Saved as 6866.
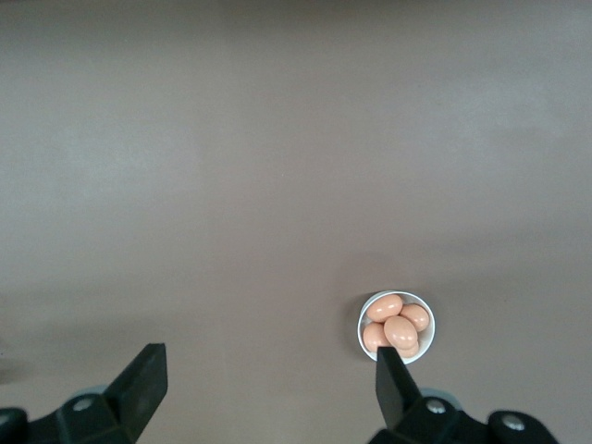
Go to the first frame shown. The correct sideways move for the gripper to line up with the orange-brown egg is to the right.
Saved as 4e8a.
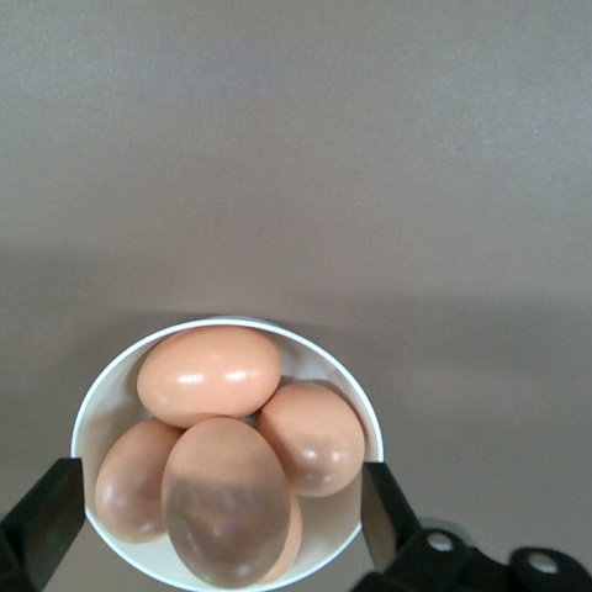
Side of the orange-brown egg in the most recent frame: left.
